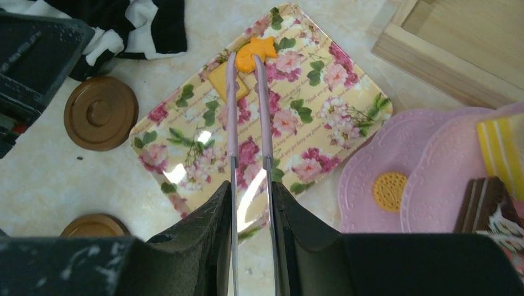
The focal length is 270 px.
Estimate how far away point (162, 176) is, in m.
0.36
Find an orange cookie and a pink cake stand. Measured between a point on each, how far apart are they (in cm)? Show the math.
Orange cookie: at (390, 182), depth ≈ 32.1 cm
Pink cake stand: at (392, 153), depth ≈ 32.9 cm
Offset in the image plane ≈ 3.5 cm
Depth offset = 32.9 - 32.1 = 0.8 cm
Straight-line distance = sqrt(offset in the image plane^2 + depth offset^2) = sqrt(3.5^2 + 0.8^2) = 3.6 cm
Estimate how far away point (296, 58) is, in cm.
36.1
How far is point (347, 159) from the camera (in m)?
0.34
